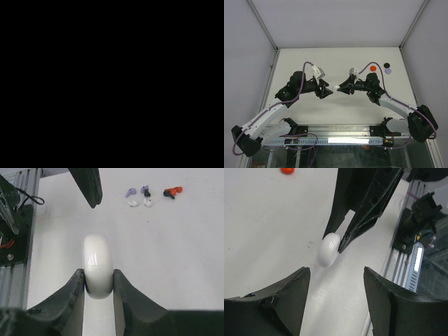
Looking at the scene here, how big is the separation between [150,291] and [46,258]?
0.23m

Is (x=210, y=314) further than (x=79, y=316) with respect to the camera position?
No

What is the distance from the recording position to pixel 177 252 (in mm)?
398

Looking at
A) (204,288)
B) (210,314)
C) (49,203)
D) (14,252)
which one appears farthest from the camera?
(49,203)

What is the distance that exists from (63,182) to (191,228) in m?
0.39

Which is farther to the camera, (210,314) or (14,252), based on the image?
(14,252)

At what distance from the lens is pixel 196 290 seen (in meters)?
0.35

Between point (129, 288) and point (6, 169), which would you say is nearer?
point (129, 288)

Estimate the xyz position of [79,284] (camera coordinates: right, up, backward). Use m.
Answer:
(-0.018, -0.018, -0.111)

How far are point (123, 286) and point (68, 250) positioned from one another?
1.116 ft

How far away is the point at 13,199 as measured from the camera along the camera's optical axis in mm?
396

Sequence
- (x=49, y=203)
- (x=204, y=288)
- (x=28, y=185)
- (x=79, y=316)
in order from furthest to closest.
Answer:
(x=28, y=185), (x=49, y=203), (x=204, y=288), (x=79, y=316)

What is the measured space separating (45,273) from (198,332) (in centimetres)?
40.3

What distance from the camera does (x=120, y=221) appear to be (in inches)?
18.40

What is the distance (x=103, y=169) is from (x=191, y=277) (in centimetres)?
42.5

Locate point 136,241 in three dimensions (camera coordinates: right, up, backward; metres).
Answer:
(0.051, 0.022, -0.427)

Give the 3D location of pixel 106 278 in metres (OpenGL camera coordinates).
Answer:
(-0.004, -0.017, -0.131)

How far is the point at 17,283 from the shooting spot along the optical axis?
40.2 centimetres

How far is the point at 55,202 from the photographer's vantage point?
0.54m

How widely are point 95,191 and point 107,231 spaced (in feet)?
0.99

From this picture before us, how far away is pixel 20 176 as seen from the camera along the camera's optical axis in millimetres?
654

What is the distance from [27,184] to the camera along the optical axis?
0.62 meters

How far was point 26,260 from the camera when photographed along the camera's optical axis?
434 mm
